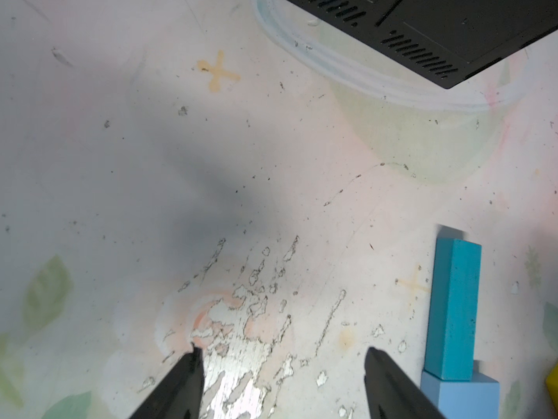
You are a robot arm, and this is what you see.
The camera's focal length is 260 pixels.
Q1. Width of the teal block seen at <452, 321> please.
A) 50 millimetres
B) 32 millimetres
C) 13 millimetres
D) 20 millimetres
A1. B

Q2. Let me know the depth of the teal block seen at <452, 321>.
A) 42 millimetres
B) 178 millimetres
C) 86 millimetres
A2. B

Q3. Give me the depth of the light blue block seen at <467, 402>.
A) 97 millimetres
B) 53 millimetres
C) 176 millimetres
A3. C

